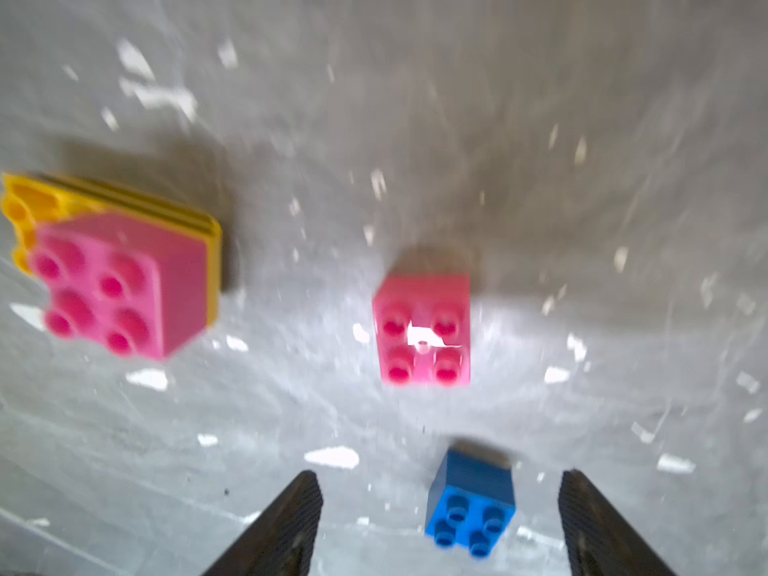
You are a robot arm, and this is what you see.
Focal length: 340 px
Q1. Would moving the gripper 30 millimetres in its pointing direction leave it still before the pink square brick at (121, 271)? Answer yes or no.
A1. no

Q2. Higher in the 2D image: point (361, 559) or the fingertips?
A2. the fingertips

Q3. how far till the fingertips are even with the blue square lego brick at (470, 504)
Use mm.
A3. around 27 millimetres

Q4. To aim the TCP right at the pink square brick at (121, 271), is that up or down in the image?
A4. up

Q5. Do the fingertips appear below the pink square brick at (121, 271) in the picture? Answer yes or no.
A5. yes

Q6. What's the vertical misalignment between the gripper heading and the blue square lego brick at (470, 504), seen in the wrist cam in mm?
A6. 46 millimetres down

